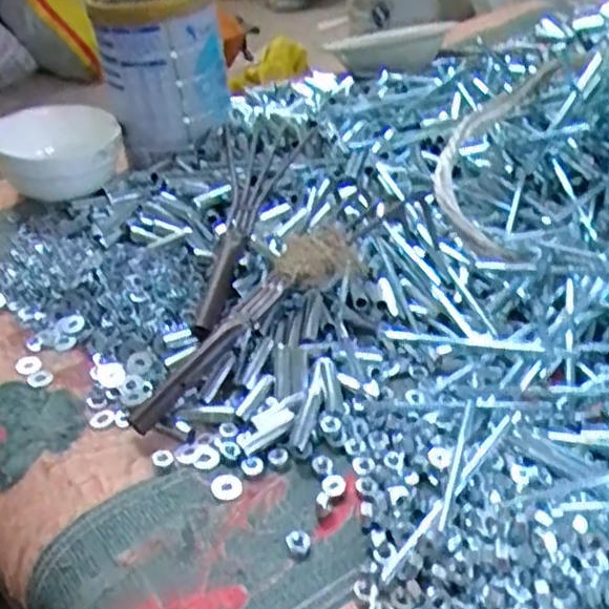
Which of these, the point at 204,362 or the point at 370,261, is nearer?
the point at 204,362

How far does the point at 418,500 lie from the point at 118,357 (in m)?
0.250

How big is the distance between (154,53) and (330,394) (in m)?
0.397

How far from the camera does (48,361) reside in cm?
56.8

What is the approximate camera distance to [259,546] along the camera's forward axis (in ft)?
1.411

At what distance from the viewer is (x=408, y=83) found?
86.1 centimetres

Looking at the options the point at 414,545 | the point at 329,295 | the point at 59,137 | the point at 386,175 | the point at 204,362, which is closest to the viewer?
the point at 414,545

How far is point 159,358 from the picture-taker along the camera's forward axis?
548 millimetres

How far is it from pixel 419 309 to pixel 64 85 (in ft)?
6.971

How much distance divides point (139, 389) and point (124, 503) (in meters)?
0.109

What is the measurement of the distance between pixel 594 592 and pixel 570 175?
423 millimetres

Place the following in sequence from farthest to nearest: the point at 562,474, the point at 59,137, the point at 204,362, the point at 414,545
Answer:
the point at 59,137, the point at 204,362, the point at 562,474, the point at 414,545

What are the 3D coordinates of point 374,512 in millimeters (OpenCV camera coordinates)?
(42, 124, 443)

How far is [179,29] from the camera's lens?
71.4 centimetres

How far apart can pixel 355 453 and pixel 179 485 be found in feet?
0.379

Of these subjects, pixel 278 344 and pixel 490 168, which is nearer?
pixel 278 344

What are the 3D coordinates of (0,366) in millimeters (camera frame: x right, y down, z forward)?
(-234, 48, 564)

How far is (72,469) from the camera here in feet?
1.545

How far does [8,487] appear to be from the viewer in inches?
18.68

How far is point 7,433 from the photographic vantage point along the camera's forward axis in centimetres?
50.4

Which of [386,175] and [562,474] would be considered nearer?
[562,474]

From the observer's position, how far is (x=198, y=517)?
443 mm

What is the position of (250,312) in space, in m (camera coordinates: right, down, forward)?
(-0.040, 0.006, 0.551)
